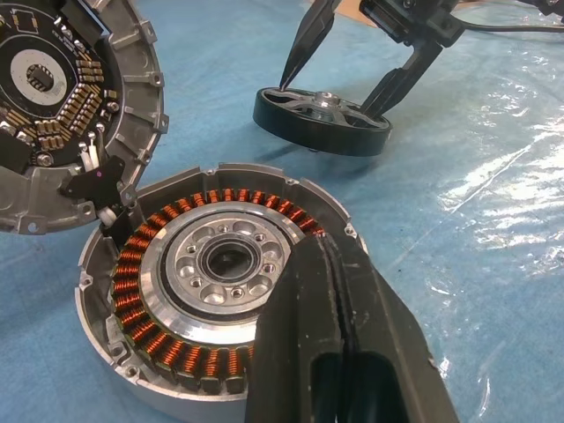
What is the direct line distance between point (141, 159) and the motor housing seen at (208, 290)? -> 5.8 cm.
In this picture, how far from the camera is the motor housing seen at (208, 290)? -> 11.3 cm.
how far apart point (185, 291) and point (86, 332) -> 2.9 cm.
What's the depth of point (86, 143) in this frame? -> 11.7 cm.
camera to point (86, 332) distance pls -> 9.3 cm.
Say the depth of point (366, 189). -> 20.3 cm.
